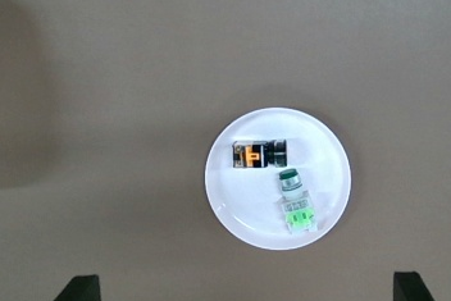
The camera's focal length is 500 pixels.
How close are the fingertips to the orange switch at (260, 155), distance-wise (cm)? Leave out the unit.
44.3

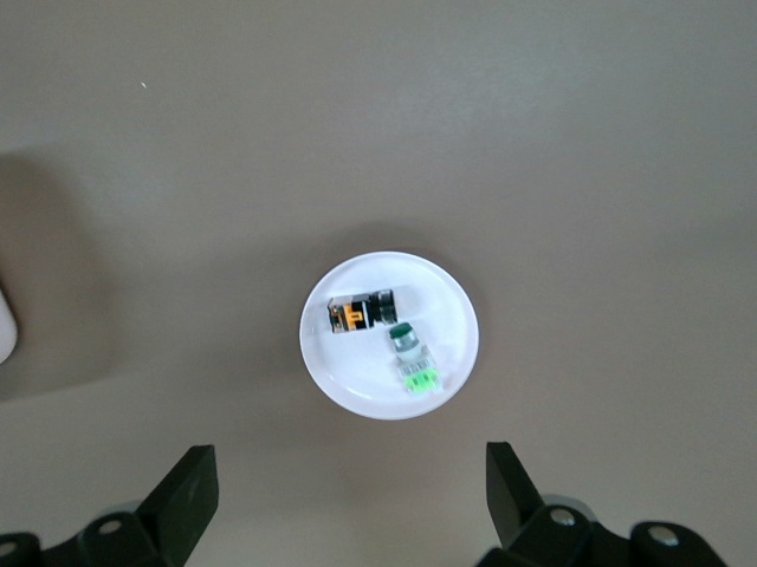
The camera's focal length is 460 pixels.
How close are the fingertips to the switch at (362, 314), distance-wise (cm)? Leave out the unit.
28.8

